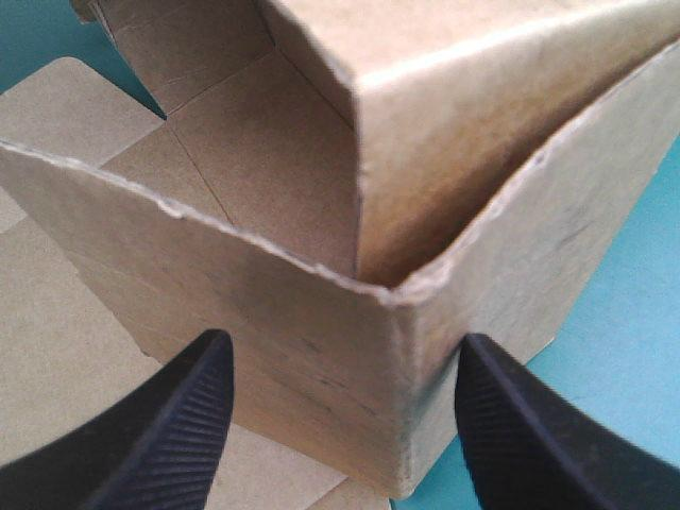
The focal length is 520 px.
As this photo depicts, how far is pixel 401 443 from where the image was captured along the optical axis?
14.7 centimetres

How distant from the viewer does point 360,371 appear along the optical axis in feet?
0.380

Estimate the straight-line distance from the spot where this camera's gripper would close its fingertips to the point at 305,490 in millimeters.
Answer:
155

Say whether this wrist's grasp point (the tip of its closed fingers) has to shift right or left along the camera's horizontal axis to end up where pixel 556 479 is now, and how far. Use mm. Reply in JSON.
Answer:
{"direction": "right", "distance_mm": 28}

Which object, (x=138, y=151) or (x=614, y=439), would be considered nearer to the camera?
(x=614, y=439)

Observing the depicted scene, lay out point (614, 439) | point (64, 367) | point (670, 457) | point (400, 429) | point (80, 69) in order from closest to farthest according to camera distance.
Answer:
point (614, 439) → point (400, 429) → point (670, 457) → point (64, 367) → point (80, 69)

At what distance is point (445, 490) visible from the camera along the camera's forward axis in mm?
235

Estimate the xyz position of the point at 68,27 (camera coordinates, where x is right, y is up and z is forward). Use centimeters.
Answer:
(-23.7, 17.9, 46.5)

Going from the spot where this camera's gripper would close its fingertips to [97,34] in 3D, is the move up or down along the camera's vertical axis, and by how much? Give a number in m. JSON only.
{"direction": "up", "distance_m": 0.199}

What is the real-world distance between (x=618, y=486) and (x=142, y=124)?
1.218ft

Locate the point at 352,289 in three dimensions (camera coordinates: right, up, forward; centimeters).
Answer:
(0.2, -1.0, 8.6)

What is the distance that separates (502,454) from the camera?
9.3cm

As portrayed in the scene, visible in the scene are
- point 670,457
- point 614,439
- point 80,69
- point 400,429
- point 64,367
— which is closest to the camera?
point 614,439

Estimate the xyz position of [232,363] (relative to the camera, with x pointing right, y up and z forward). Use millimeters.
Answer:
(-24, -31, 120)

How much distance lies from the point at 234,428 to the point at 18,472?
0.217m

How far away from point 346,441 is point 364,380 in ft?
0.240

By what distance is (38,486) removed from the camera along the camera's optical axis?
0.062 metres

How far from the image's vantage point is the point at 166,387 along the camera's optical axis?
0.298 feet

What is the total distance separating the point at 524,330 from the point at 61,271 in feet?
0.957

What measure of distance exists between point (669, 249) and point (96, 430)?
10.52 inches

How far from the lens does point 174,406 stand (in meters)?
0.085

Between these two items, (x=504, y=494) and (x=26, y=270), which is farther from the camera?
(x=26, y=270)

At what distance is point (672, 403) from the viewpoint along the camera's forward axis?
0.751 ft

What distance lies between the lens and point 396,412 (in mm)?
126

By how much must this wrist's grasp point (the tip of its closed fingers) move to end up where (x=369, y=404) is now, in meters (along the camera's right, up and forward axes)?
(0.006, -0.012, 0.010)

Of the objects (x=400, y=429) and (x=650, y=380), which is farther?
(x=650, y=380)

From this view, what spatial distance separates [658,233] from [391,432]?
0.194 m
